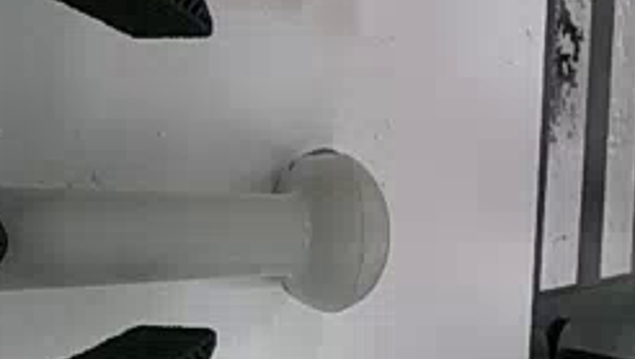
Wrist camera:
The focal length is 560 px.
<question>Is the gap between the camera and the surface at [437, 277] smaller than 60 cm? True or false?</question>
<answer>true</answer>
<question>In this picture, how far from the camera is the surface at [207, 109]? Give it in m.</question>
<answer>0.257 m</answer>
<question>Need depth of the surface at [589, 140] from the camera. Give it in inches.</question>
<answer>99.6 in</answer>
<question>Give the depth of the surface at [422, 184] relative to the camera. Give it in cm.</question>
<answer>36.4 cm</answer>
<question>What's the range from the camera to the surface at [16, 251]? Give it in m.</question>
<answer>0.182 m</answer>
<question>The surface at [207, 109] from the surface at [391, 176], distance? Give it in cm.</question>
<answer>13.0 cm</answer>
